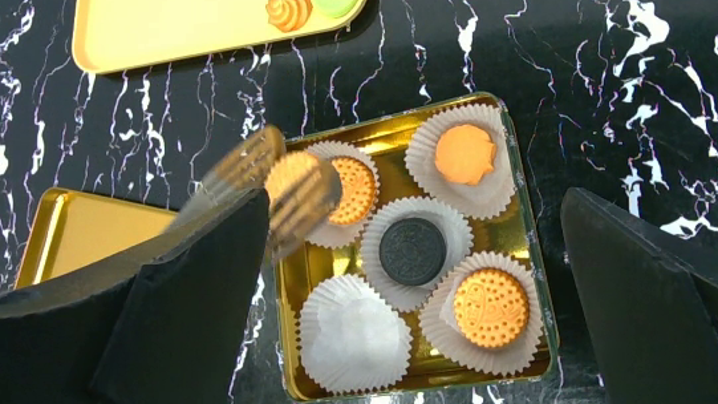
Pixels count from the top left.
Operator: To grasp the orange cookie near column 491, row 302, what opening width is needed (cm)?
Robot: about 4.7 cm
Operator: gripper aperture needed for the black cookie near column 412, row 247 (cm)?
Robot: about 4.6 cm
